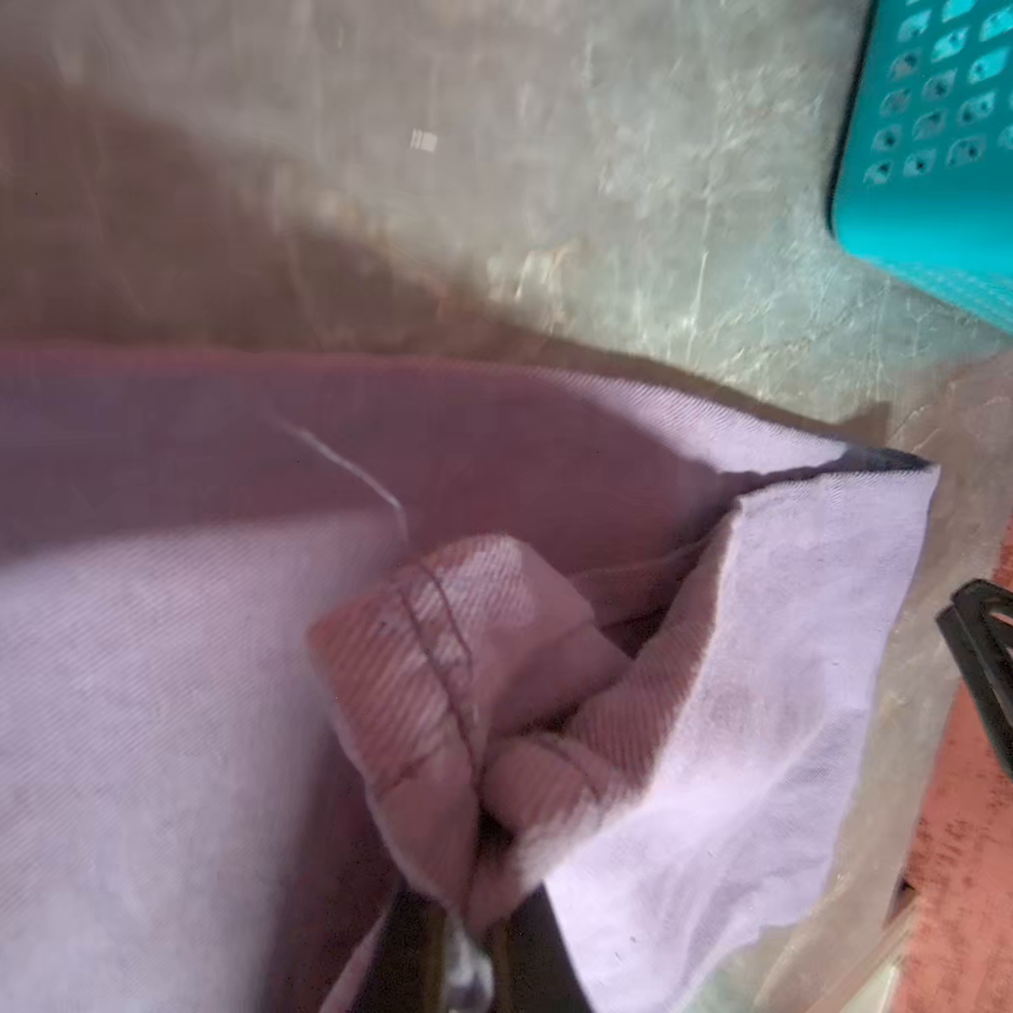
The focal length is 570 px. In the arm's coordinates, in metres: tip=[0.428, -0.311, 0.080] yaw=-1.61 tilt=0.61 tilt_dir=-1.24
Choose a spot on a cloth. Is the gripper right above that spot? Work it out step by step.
Cloth: at (13, 789)
Spot straight below the gripper: (342, 664)
Offset right in the image ≈ -0.064 m
Offset up in the image ≈ 0.001 m
Image right, in the arm's axes = (cos(yaw), sin(yaw)) = (cos(-1.61), sin(-1.61)) = (-0.039, -0.999)
Image up, in the arm's axes = (-sin(yaw), cos(yaw)) = (0.999, -0.039)
Move = offset right · image right + offset up · image up = -0.064 · (-0.039, -0.999) + 0.001 · (0.999, -0.039) = (0.003, 0.064) m
Target = tip + move = (0.428, -0.311) + (0.003, 0.064) = (0.431, -0.247) m
Distance to move = √(0.003² + 0.064²) = 0.064 m
Lined up (within 0.02 m)? 0.064 ≥ 0.02, so no
